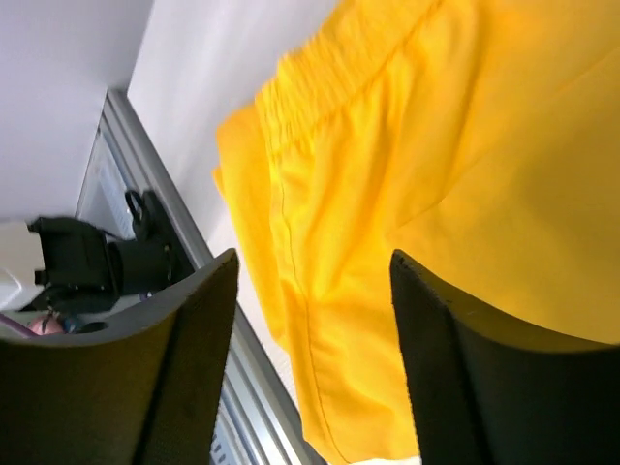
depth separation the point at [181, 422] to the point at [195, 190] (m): 0.337
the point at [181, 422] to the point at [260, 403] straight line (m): 0.271
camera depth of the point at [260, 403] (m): 0.332
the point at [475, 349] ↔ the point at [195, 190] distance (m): 0.401
